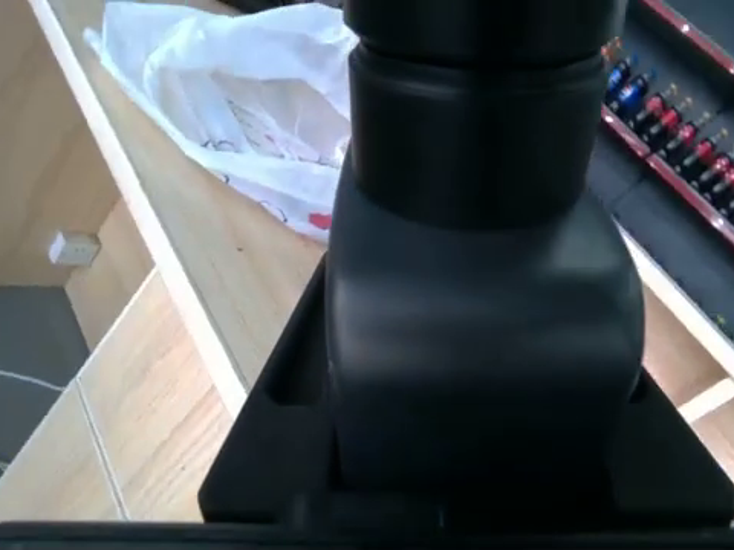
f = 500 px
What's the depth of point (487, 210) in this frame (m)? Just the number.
0.062
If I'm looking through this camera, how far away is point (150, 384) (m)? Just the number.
0.283
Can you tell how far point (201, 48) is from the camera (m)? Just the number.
0.494
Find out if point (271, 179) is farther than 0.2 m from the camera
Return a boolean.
true
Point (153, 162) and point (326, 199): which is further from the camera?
point (326, 199)
